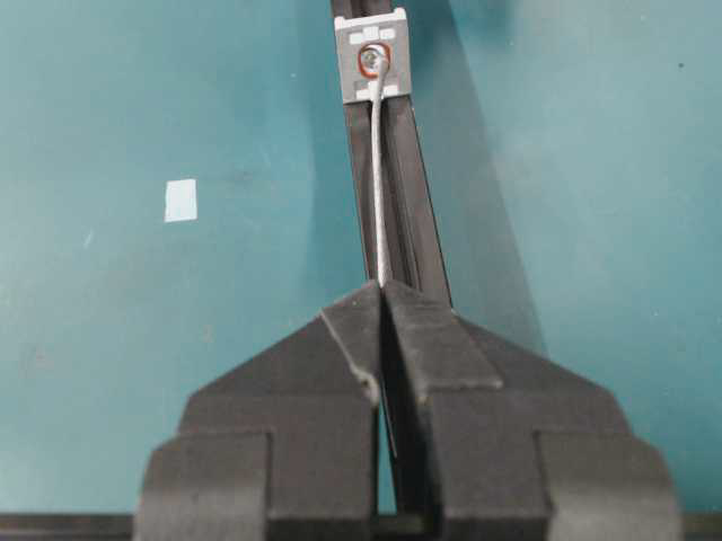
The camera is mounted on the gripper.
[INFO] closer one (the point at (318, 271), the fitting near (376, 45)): the fitting near (376, 45)
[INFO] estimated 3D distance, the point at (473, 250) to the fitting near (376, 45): 7 cm
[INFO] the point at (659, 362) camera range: 20 cm
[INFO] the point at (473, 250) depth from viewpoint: 23 cm
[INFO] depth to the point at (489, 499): 7 cm
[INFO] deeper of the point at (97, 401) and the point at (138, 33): the point at (138, 33)
